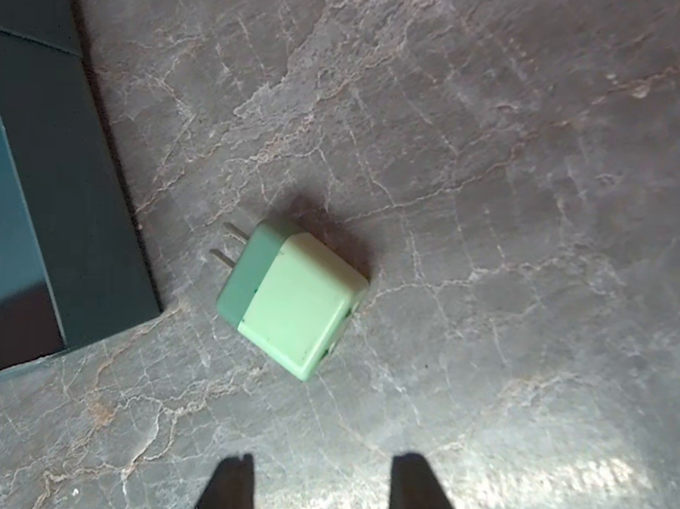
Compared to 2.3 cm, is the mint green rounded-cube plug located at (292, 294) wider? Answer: Yep
